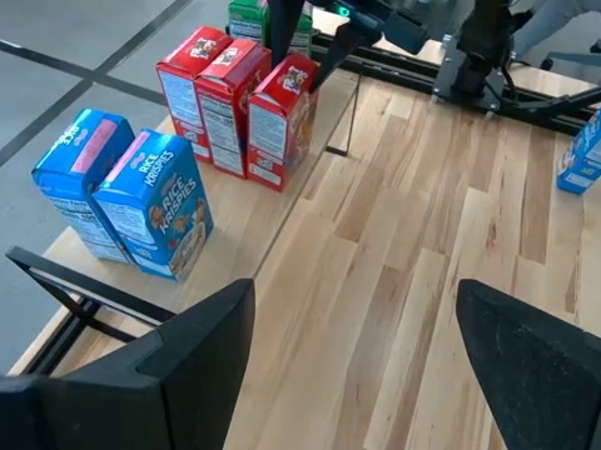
(1) Using the camera on the wrist, should the hand be nudged up or down to point right at the red box at (237, 70)?
Solution: up
(2) how far ahead of the gripper tips is the blue rectangular cardboard cereal box at (75, 164) along its axis
Solution: 19.4 cm
(3) Is the red box at (237, 70) still farther away than 40 cm along the line the tool tip is pointing? Reply YES or NO.
Solution: NO
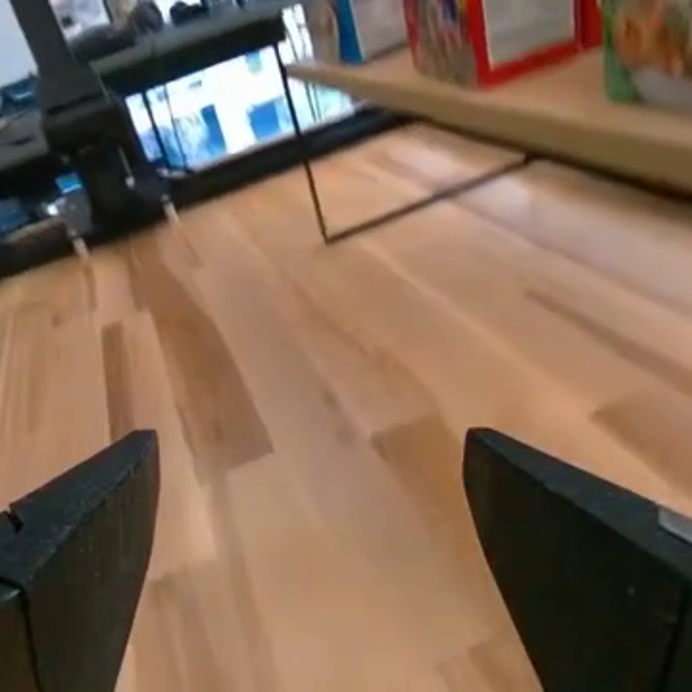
(4) Using the camera on the wrist, should the hand be nudged up or down to point right at the box at (481, 39)?
Solution: up
(5) how far ahead of the gripper tips is the box at (481, 39) along its axis
Solution: 16.7 cm
